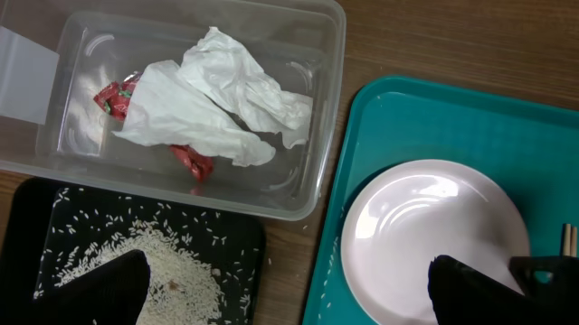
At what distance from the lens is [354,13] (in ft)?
1.134

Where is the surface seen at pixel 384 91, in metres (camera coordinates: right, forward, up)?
(0.106, 0.334, 0.082)

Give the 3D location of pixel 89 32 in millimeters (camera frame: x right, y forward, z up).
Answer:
(-240, 347, 157)

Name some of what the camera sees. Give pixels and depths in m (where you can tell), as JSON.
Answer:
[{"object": "black tray", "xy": [26, 208], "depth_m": 0.330}, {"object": "clear tub", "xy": [327, 107]}, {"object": "crumpled napkin", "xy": [216, 111], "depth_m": 0.307}]

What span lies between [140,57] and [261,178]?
205mm

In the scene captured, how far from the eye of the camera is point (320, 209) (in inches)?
13.05

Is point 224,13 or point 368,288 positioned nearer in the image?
point 224,13

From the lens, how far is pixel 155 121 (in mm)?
303

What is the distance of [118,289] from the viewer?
0.079 m

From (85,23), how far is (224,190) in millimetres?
260

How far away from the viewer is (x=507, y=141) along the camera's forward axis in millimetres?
325

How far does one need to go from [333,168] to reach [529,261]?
0.662 feet

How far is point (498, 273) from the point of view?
314 mm

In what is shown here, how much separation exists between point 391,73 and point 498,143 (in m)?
0.142

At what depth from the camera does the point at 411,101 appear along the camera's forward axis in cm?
33.3

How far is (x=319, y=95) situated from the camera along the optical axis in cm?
33.4

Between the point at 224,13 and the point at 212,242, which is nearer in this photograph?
the point at 224,13
